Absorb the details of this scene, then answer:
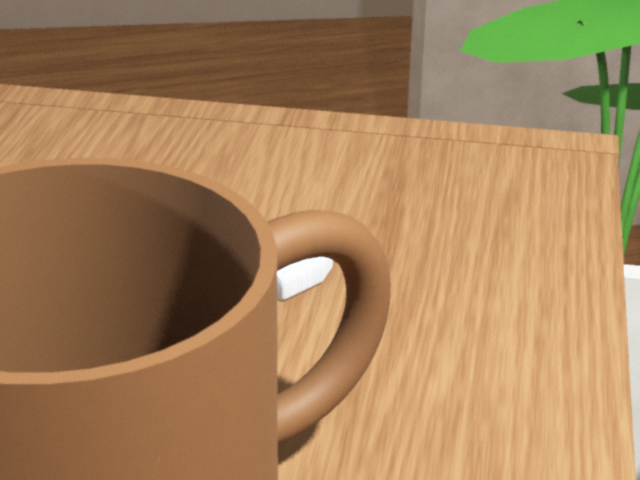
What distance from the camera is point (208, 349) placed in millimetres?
222

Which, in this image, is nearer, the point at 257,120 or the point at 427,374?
the point at 427,374

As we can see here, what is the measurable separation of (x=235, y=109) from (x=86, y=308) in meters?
0.193

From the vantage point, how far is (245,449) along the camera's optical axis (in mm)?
242

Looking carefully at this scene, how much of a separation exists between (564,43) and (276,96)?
268.2cm

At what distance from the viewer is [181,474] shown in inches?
9.04

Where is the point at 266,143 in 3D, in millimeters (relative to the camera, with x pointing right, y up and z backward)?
(-18, 32, -452)

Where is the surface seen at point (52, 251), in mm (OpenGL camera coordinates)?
(-56, -2, -283)

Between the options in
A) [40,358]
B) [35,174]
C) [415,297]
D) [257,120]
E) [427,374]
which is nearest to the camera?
[35,174]

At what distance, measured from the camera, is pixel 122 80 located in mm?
3287

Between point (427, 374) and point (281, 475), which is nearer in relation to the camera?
point (281, 475)

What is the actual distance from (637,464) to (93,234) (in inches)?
10.90

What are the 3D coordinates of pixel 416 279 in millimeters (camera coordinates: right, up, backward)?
(27, -11, -381)

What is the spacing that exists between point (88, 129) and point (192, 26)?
3188 millimetres

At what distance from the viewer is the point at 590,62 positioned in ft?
8.156

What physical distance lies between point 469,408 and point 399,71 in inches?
120.72

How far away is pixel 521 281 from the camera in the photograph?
380mm

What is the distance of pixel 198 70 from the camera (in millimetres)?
3345

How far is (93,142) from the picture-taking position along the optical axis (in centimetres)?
45.1

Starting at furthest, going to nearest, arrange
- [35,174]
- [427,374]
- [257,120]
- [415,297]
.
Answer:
1. [257,120]
2. [415,297]
3. [427,374]
4. [35,174]

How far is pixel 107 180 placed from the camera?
27.6cm

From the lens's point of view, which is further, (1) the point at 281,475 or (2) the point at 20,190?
(1) the point at 281,475

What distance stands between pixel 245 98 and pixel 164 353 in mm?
3016
